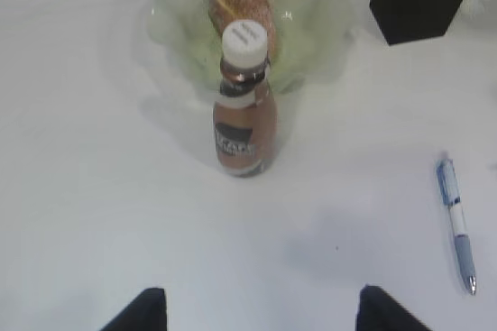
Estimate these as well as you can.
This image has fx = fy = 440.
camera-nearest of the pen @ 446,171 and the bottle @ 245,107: the bottle
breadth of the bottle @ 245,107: 4.5 centimeters
